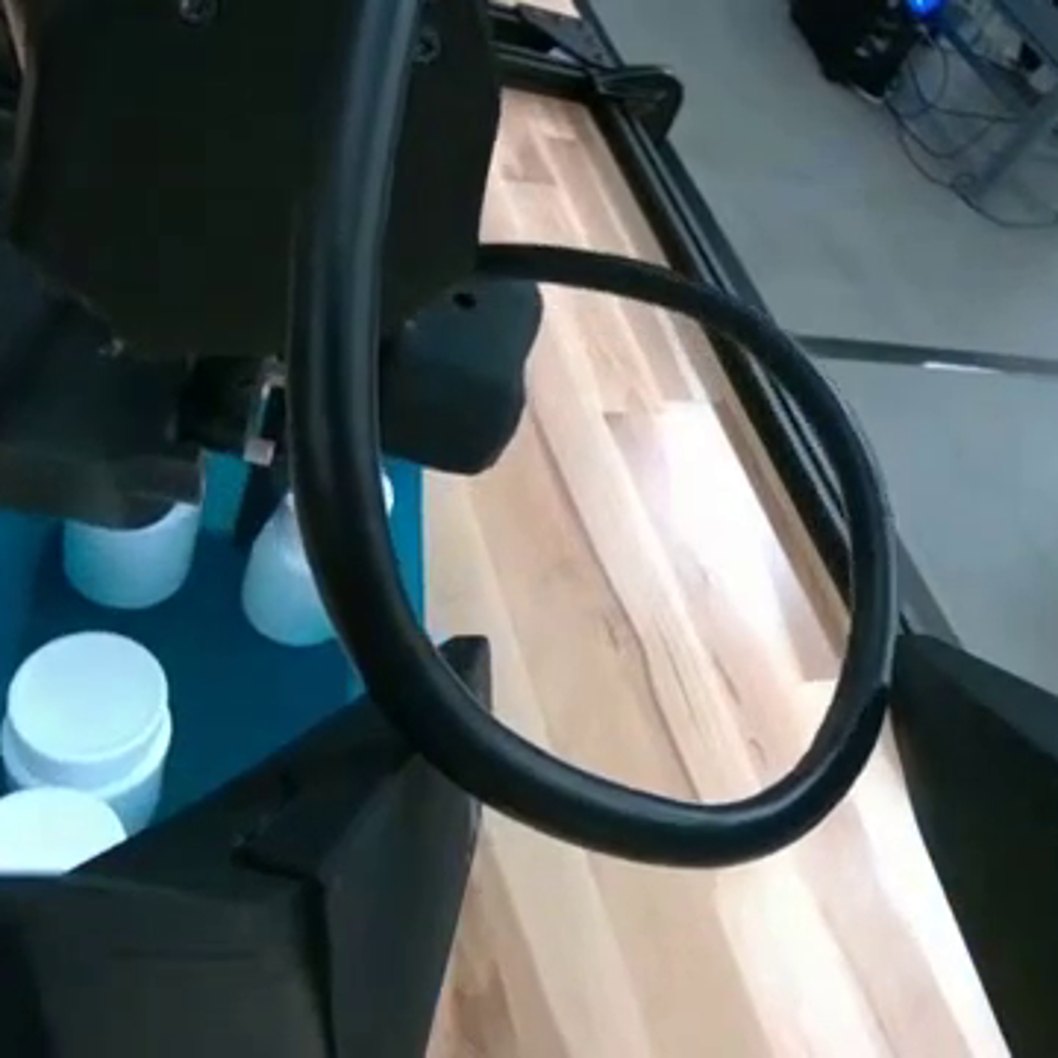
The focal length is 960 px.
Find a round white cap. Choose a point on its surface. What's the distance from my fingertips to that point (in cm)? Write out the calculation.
Where the fingertips would meet: at (713, 688), depth ≈ 10.9 cm
Round white cap: at (89, 692), depth ≈ 23.9 cm
Ahead = object depth − fingertip depth = 23.9 − 10.9 = 13.0 cm
Right of the fingertips ≈ -14.4 cm
Down from the fingertips ≈ 2.3 cm
Distance = √(ahead² + right² + down²) = √(13.0² + (-14.4)² + 2.3²) = 19.5 cm
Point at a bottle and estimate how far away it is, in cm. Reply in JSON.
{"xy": [286, 612], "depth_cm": 32.6}
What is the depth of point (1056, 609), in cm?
206.6
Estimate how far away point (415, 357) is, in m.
0.230
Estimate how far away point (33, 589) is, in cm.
31.3
